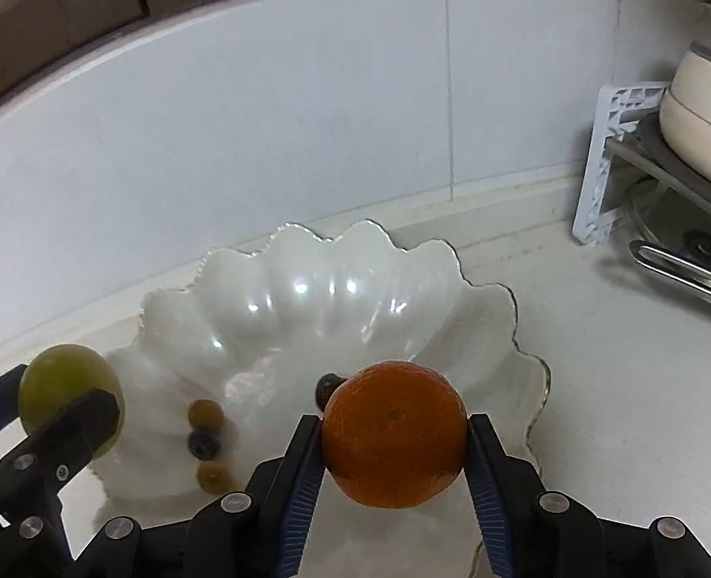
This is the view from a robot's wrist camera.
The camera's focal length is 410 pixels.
Which would the camera see as farther away: the surface at (x=358, y=465) or the surface at (x=158, y=75)?
the surface at (x=158, y=75)
Which would the camera see as farther away: the surface at (x=668, y=131) or the surface at (x=678, y=238)?
the surface at (x=678, y=238)
distance the surface at (x=123, y=237) and the surface at (x=541, y=340)
Report lengths in inches.
Roughly 13.6 in.
Estimate the distance between the camera and the surface at (x=541, y=340). Report lengths in inches.
Close to 11.6 in.
Between the surface at (x=678, y=238) and the surface at (x=668, y=131), what's the distance in inches?
5.2 in or so.
